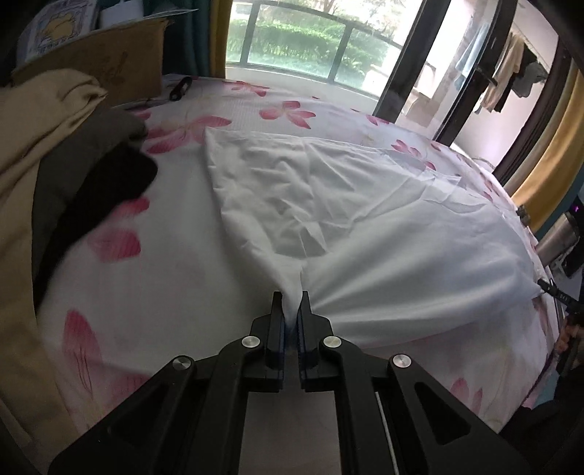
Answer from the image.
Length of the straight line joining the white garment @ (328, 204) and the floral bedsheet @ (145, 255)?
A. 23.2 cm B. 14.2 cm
B
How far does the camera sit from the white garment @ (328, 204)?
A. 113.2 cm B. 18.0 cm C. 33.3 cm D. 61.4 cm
B
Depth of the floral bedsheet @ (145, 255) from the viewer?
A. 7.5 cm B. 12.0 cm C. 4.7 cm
B
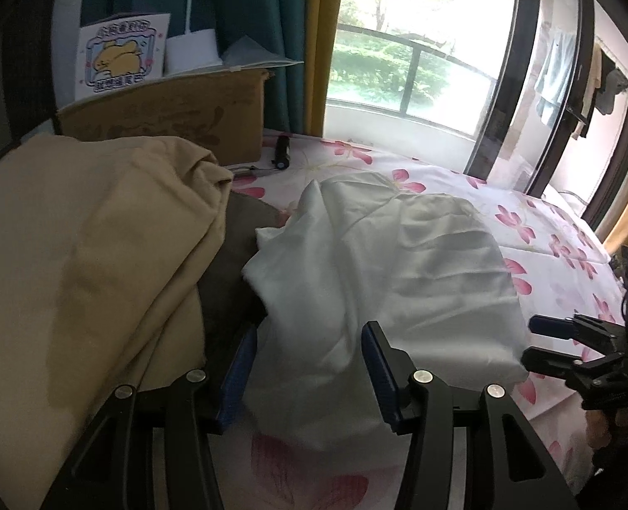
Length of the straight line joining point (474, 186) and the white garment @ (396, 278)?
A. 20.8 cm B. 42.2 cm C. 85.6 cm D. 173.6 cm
B
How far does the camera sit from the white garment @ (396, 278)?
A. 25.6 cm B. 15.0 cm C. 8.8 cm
B
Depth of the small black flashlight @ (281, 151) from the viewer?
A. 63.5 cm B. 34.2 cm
B
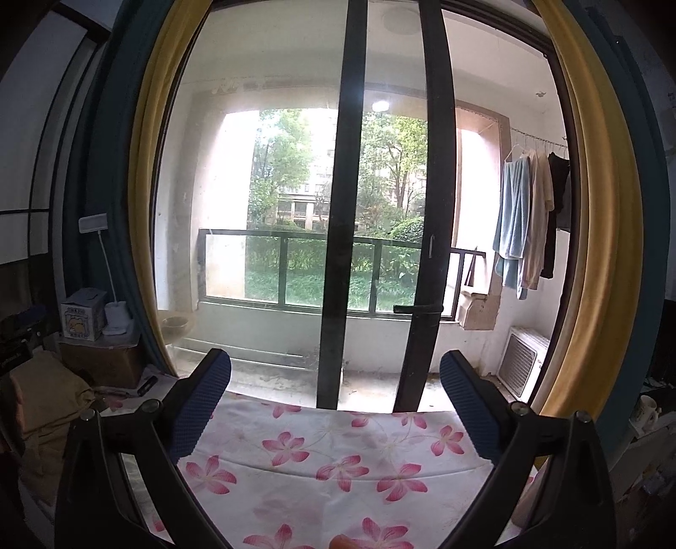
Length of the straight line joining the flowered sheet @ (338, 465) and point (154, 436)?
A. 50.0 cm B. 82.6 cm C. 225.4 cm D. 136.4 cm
A
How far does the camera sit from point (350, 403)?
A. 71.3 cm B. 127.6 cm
A
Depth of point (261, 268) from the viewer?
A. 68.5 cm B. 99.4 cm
A
